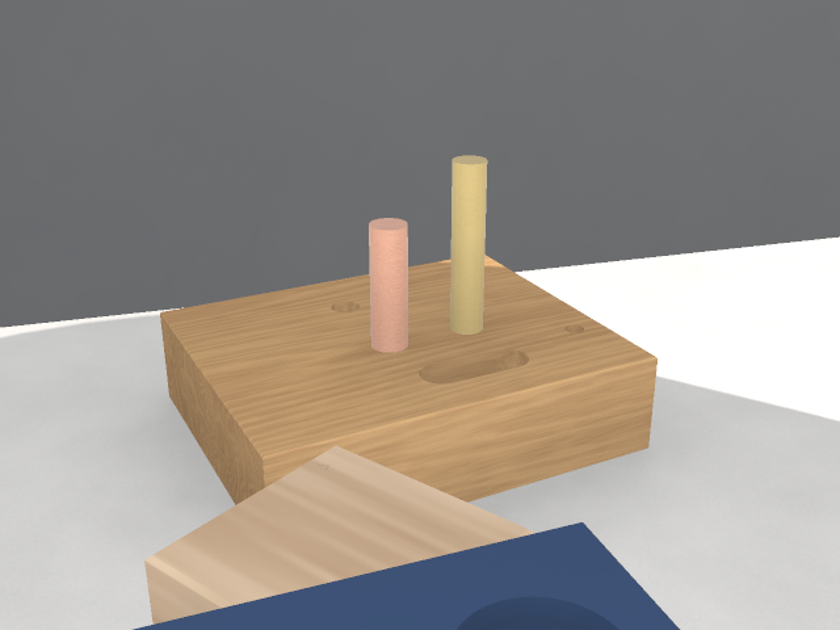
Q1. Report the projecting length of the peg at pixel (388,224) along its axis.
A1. around 1.4 inches

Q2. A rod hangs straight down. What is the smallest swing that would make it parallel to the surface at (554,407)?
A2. around 0°

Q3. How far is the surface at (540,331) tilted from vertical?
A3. around 90°

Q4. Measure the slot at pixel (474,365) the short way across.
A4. around 0.5 inches

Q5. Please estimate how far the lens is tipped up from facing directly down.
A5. around 67°

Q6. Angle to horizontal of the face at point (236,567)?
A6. around 0°

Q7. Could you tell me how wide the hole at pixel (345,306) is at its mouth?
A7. around 0.3 inches

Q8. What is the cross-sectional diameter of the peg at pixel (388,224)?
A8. around 0.4 inches

